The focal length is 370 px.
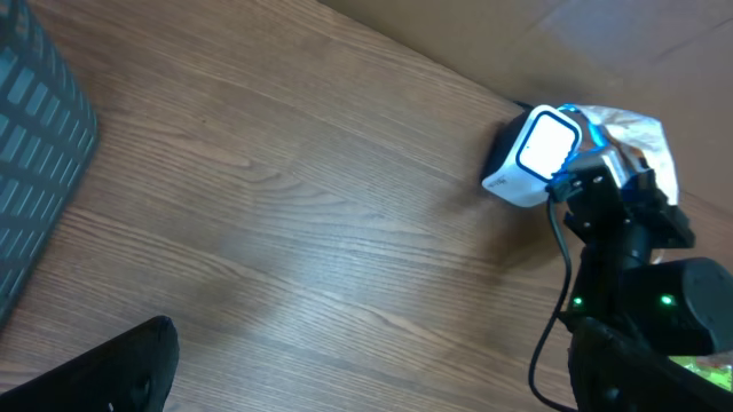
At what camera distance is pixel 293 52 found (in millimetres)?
504

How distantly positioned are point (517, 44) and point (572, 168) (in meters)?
0.216

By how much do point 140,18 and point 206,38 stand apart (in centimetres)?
7.8

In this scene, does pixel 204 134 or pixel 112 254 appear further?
pixel 204 134

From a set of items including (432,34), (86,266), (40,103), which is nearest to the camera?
(40,103)

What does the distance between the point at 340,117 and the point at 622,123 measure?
0.333 metres

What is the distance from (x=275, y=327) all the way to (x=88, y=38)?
406 mm

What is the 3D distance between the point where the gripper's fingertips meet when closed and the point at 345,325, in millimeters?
389

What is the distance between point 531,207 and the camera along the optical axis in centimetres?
57.7

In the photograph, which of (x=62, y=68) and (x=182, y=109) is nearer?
(x=62, y=68)

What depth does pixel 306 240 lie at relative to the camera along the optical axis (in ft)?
1.539

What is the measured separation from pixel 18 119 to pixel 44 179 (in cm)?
7.9

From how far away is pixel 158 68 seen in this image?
0.449m

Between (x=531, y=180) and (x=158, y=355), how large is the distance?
506 millimetres

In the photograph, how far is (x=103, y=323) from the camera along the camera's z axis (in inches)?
15.44

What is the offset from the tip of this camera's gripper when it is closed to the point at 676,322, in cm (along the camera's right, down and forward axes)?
(23.5, 5.3, 18.4)

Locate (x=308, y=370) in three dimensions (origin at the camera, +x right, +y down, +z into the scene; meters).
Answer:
(-0.072, 0.195, 0.445)

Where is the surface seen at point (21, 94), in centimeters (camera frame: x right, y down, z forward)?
(-23.4, -7.6, 24.8)

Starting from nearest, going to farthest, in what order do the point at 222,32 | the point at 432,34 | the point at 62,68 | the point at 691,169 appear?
the point at 62,68 < the point at 222,32 < the point at 432,34 < the point at 691,169

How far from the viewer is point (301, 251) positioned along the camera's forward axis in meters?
0.465

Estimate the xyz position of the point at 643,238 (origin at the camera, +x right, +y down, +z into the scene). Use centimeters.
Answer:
(26.8, 3.0, 35.9)

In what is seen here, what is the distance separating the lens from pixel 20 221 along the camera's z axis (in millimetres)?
308

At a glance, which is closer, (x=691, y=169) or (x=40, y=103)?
(x=40, y=103)

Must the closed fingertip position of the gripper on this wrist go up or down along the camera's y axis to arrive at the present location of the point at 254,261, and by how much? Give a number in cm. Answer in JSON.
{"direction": "down", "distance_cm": 3.1}

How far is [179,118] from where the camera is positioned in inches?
17.60

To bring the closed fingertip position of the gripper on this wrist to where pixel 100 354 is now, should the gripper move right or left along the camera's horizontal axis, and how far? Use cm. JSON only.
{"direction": "left", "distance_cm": 5.1}

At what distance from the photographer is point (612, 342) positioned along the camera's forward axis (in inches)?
3.19
